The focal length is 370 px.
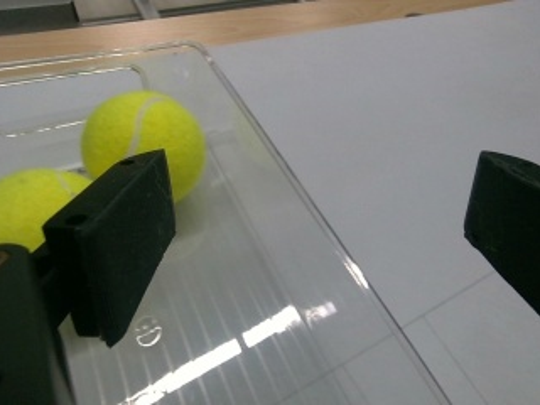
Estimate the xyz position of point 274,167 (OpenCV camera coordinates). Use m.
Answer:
(0.003, -0.025, 0.265)

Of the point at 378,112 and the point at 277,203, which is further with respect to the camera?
the point at 378,112

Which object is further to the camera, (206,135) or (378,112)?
(378,112)

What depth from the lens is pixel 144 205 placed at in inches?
3.42

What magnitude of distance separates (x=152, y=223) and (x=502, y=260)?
0.084m

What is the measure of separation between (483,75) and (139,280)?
42.6cm

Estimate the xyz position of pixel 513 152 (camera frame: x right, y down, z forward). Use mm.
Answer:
(217, -44, 309)

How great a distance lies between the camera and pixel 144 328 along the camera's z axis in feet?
0.619

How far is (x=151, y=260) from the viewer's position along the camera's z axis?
0.090 meters

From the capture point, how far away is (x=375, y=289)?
21.5 centimetres

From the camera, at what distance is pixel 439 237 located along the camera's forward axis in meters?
0.244

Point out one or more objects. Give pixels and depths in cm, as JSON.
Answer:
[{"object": "balls", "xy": [9, 211], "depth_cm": 16.3}]

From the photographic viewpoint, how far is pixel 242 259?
0.218 m

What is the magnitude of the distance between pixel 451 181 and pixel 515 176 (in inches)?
8.63

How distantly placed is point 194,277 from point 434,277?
147 millimetres

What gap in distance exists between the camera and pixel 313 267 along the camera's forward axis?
220 millimetres

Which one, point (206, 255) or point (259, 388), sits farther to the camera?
point (206, 255)

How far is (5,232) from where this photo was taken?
0.527 feet
